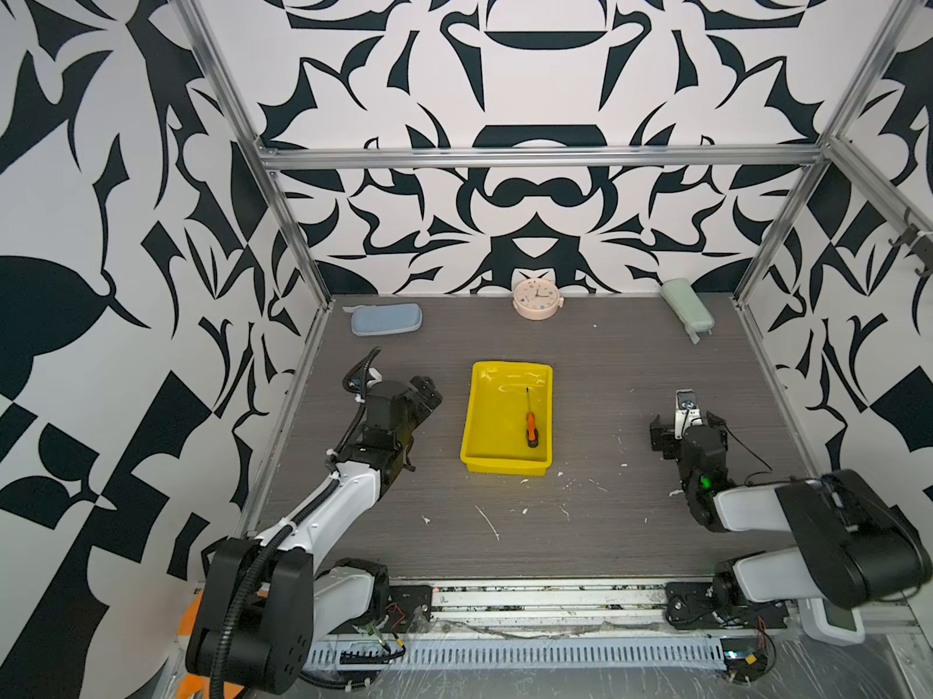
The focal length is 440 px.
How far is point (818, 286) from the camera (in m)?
0.970
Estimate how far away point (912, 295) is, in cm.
74.7
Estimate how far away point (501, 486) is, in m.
0.899
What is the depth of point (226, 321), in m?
0.872
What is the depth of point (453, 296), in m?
1.273
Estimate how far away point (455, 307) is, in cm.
121.5
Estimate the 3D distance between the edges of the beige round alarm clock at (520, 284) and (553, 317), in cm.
13.2
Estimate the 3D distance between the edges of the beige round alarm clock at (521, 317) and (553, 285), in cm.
13.5
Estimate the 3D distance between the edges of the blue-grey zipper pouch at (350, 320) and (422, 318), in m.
0.190
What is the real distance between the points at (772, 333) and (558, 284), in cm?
57.7
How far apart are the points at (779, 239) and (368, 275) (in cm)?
107.6
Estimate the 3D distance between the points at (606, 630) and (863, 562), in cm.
44.1
